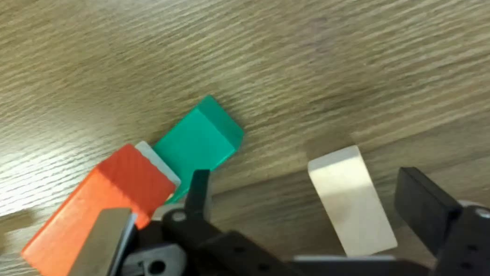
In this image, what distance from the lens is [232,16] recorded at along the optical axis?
17.5 centimetres

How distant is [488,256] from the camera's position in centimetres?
8.4

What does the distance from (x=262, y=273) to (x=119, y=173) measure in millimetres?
80

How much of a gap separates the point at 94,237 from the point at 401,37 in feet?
0.523

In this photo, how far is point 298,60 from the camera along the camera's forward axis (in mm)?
179

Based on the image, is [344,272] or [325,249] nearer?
[344,272]

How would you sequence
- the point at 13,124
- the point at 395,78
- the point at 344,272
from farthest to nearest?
the point at 13,124, the point at 395,78, the point at 344,272

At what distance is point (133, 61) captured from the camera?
0.190 meters

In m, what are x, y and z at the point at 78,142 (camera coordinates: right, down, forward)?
(-0.102, 0.003, 0.211)

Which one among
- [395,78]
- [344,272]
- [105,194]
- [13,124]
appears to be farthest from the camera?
[13,124]

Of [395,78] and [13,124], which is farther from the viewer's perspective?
[13,124]

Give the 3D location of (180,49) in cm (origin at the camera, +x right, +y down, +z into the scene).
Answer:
(-3.5, -4.7, 18.4)

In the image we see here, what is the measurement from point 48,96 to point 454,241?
0.211m

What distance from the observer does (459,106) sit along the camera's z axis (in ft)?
0.577

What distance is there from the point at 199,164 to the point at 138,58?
69 mm

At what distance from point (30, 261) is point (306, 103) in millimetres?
149

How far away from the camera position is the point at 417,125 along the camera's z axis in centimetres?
18.1

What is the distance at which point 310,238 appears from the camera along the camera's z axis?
212 mm

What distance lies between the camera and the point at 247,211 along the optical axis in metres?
0.212

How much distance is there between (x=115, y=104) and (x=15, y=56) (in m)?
0.061

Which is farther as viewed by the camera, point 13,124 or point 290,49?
point 13,124

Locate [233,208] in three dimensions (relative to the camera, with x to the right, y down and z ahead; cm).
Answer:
(-0.7, 4.4, 21.2)

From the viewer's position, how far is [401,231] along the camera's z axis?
0.203 metres
